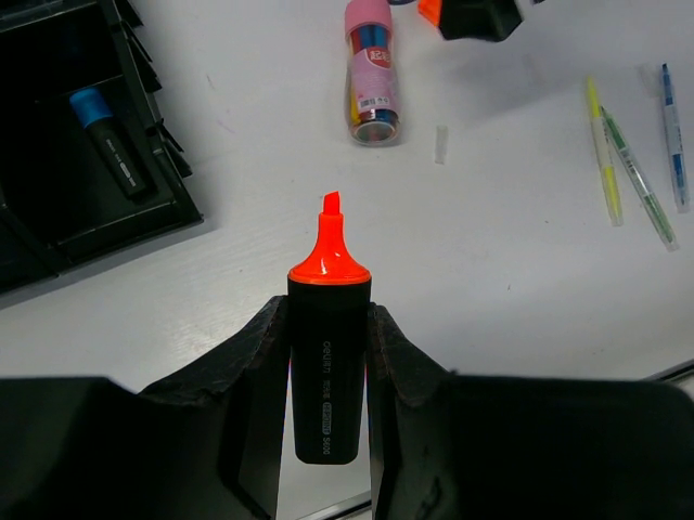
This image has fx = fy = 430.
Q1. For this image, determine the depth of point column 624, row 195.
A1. 38.0 centimetres

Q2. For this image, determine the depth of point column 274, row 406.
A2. 10.2 centimetres

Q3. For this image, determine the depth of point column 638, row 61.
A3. 40.3 centimetres

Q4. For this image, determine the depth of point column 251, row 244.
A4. 36.4 centimetres

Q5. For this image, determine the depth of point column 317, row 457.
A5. 15.8 centimetres

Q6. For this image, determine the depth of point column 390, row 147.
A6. 38.2 centimetres

